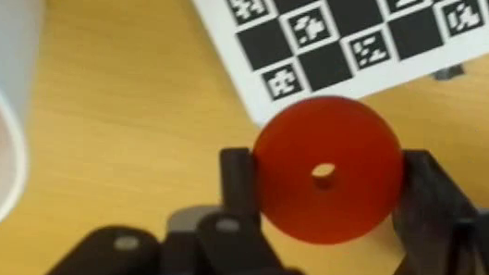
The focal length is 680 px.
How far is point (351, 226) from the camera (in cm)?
15.5
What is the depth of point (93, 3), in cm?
29.8
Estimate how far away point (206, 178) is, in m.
0.35
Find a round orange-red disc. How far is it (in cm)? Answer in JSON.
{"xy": [326, 145], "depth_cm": 15.2}
